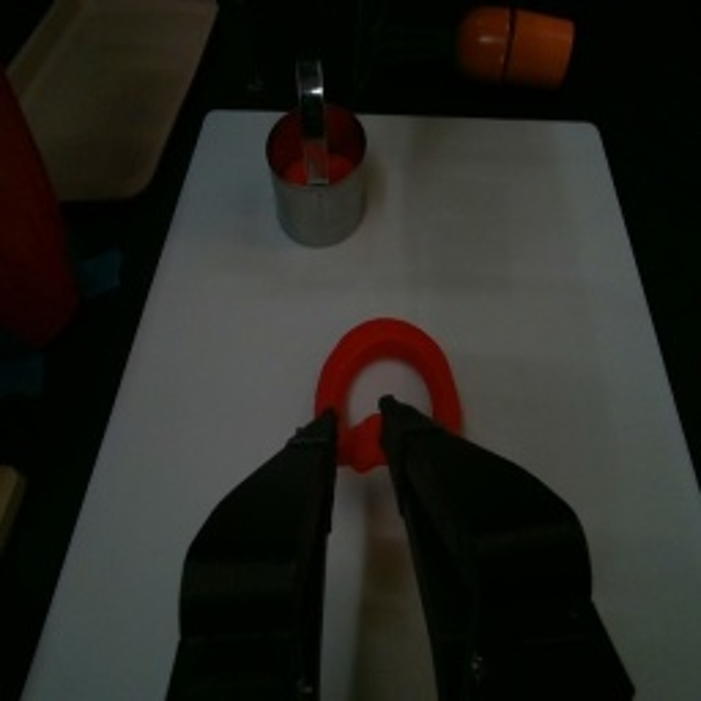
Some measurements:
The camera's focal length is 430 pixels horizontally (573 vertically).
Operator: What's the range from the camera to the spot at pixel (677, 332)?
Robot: approximately 21.1 cm
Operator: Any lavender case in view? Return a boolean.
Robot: false
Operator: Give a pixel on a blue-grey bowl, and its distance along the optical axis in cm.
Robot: not visible
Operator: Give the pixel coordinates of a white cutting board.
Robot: (521, 414)
